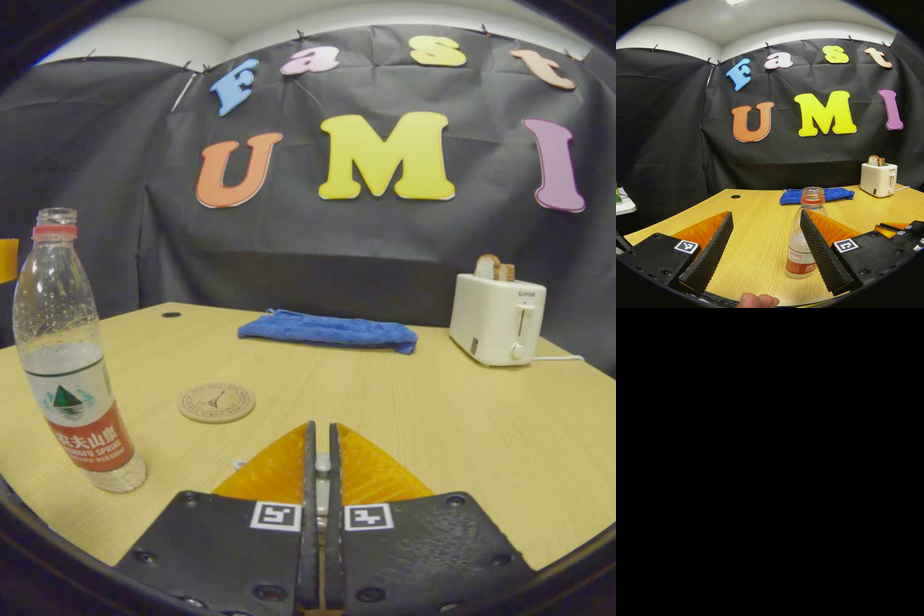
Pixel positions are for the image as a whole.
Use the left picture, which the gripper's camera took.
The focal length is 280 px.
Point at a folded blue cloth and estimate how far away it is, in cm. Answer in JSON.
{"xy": [329, 330], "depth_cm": 55.5}
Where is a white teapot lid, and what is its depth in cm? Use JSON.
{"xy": [322, 462], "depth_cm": 10.3}
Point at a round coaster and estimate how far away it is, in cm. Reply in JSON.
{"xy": [217, 403], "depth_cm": 28.9}
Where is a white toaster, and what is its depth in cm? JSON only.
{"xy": [496, 318], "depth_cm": 40.6}
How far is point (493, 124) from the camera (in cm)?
48.6
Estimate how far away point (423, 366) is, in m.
0.439
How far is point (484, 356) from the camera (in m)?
0.425
